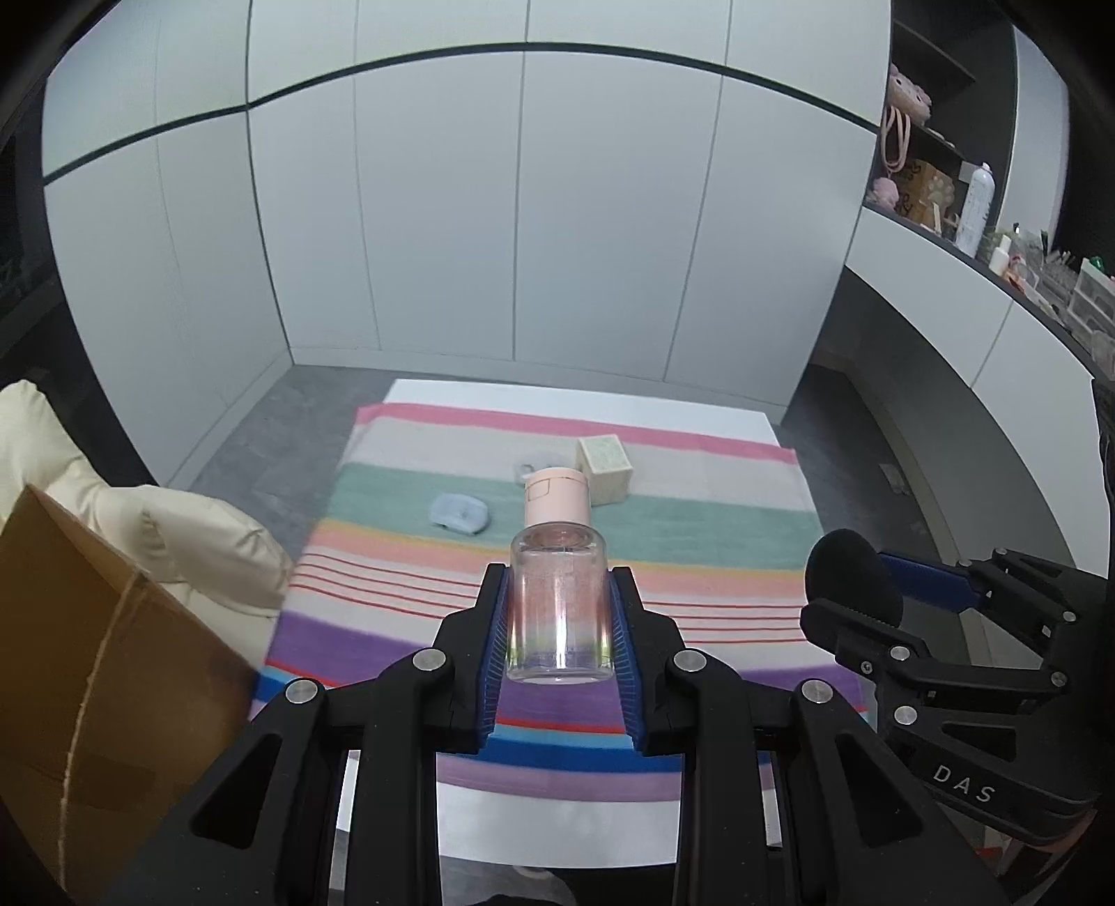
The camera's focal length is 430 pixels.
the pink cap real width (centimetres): 1.8
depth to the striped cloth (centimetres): 40.9
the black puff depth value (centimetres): 13.4
